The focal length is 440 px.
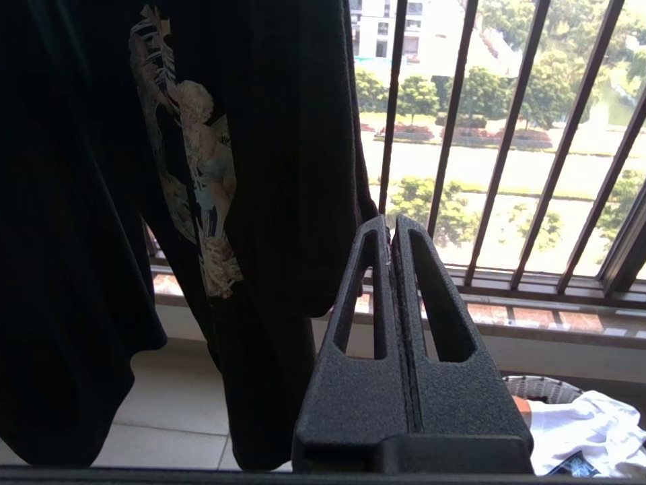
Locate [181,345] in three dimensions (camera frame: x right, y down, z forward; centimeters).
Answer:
(-47.6, 34.4, 149.5)

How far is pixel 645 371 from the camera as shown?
1.26 m

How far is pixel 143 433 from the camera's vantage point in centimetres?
130.8

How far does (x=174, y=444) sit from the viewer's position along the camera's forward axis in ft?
4.22

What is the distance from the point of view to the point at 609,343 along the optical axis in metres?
1.20

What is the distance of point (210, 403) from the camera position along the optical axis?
4.495ft

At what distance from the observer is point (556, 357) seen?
1.27 meters

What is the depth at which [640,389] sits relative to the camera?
1.30 m

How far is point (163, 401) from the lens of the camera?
138.3cm

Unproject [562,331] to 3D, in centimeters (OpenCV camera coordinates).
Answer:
(68.0, 25.3, 119.8)

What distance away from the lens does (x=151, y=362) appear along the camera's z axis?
147.4 cm

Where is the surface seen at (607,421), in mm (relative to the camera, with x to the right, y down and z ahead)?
(591, 371, 863)
